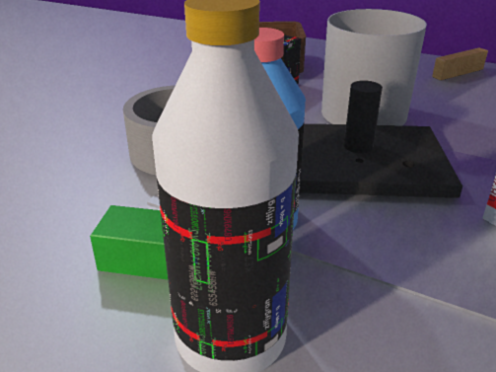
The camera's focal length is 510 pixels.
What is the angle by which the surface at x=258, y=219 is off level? 90°.
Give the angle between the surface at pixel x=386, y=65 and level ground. 89°.
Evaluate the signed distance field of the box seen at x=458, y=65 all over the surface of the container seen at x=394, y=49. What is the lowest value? 10 cm.
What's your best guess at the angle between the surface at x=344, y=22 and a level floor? 89°.
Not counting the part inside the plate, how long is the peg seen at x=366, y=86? 6 cm.
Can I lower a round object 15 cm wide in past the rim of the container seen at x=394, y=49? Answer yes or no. No.
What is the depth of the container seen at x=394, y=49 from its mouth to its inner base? 9 cm.
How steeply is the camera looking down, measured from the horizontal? 33°.
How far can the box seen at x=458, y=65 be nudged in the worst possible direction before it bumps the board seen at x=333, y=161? 16 cm.
